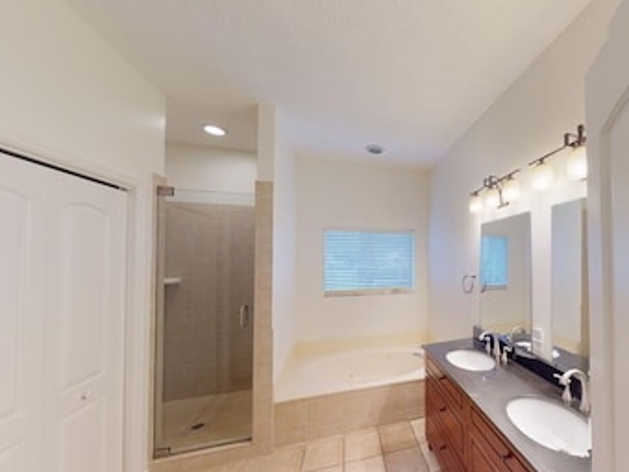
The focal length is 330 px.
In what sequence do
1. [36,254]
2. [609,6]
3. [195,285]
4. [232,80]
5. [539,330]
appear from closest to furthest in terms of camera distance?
[609,6] → [539,330] → [36,254] → [232,80] → [195,285]

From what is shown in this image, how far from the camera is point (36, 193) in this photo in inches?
72.5

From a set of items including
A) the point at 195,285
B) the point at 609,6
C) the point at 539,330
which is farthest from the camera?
the point at 195,285

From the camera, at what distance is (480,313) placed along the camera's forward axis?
2085mm

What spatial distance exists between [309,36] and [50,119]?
1155 millimetres

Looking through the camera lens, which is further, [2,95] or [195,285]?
[195,285]

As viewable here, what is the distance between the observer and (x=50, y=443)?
1.89 m

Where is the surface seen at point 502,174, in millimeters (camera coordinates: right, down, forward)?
(1230, -401, 1879)

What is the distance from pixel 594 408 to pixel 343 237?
125 inches

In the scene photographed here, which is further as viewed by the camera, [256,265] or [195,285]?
[195,285]

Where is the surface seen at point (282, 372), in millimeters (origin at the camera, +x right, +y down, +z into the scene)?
(-176, 1174, 2983)

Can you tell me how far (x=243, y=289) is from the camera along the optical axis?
3.07 metres

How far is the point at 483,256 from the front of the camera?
2076mm

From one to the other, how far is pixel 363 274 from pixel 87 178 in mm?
2270

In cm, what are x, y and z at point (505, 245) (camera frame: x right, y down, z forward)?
(122, 6, 180)

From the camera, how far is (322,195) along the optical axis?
11.9ft

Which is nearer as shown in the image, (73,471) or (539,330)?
(539,330)

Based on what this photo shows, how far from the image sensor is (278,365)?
2780 millimetres

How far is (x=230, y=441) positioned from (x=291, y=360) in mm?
930

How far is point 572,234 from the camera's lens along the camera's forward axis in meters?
1.23

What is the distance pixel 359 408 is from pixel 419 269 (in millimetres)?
1582

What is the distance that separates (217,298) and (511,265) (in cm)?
254

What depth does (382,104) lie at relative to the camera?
2.29 metres
